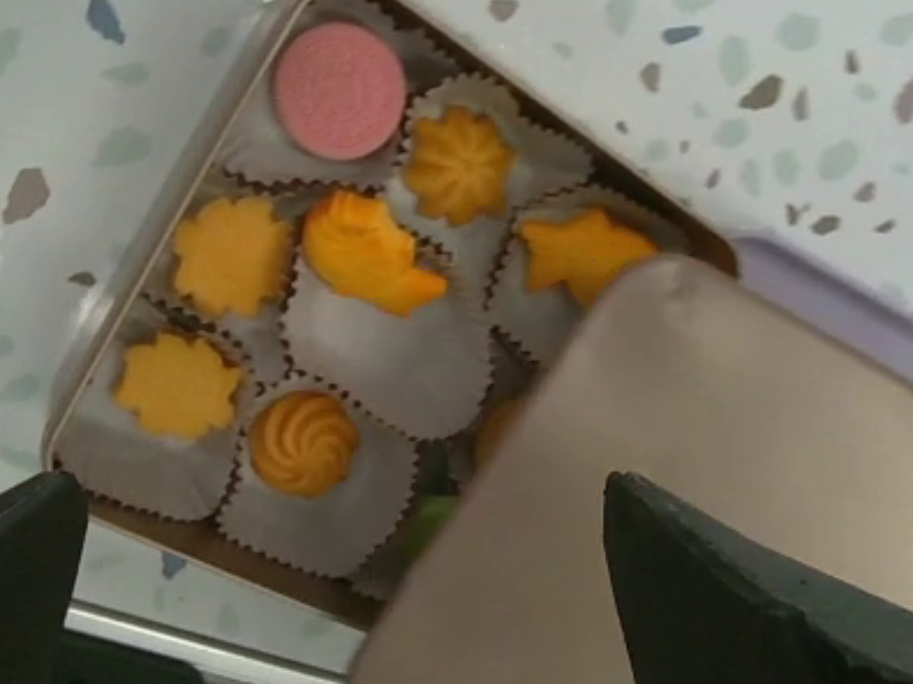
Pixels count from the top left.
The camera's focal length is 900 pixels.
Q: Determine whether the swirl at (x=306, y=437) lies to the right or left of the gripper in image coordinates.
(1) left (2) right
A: 1
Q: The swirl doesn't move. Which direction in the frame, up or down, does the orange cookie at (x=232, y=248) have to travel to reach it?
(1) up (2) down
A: 2
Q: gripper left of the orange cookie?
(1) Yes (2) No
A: 2
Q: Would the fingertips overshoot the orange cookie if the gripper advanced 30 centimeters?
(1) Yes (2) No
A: 1
